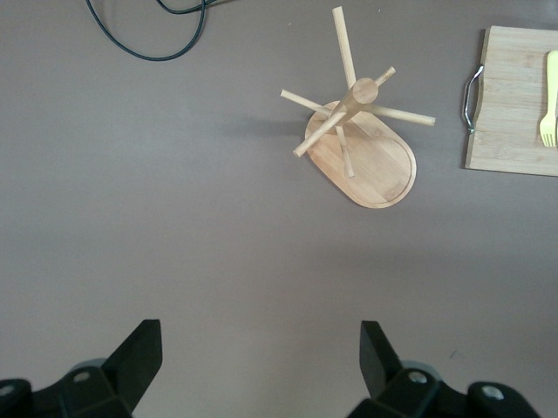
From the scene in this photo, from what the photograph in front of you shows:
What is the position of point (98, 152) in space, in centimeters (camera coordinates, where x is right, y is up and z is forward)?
(-33.8, 11.0, 61.7)

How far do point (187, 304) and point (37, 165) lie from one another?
0.380 m

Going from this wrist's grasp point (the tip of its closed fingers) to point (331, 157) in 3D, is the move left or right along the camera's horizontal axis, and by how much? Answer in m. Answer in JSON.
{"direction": "right", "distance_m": 0.099}

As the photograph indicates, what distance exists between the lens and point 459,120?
598 mm

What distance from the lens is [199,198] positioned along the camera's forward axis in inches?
24.60

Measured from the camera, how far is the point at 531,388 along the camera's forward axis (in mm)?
657

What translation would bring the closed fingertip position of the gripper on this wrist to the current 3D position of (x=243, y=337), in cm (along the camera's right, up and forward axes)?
(-6.4, -18.1, 49.2)

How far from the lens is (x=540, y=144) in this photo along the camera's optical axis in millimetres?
584

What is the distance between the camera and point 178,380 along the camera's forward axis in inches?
26.41

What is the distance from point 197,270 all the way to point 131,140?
0.269 m

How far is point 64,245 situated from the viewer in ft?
2.097

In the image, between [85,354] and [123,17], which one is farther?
[85,354]

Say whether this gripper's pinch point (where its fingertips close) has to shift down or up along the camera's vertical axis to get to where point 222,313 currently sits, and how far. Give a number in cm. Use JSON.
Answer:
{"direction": "down", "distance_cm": 13.3}

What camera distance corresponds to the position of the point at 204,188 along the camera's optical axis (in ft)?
2.042

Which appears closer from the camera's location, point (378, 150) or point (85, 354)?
point (378, 150)

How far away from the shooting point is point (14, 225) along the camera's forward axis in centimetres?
63.6

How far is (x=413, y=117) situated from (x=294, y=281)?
1.259 ft

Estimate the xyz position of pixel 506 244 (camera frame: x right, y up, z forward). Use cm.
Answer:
(41.8, -5.9, 62.4)

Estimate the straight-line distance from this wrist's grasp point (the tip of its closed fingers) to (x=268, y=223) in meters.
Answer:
0.466

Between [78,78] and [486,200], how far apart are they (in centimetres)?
77.2

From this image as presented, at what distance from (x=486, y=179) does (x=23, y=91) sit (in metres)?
0.854

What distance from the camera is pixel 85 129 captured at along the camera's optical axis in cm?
61.3

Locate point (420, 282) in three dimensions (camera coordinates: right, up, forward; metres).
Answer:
(0.263, -0.132, 0.636)

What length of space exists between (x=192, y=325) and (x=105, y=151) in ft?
1.197

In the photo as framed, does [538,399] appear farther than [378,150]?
Yes
